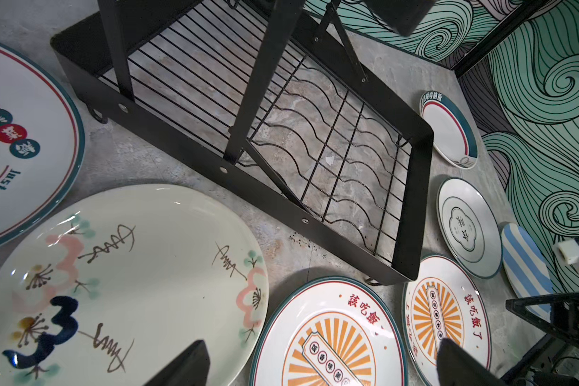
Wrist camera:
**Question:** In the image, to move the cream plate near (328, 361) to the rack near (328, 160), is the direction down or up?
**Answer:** up

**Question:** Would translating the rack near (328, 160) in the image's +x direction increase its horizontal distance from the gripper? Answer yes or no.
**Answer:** yes

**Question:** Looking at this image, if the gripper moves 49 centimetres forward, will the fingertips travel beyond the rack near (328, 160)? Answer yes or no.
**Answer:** yes

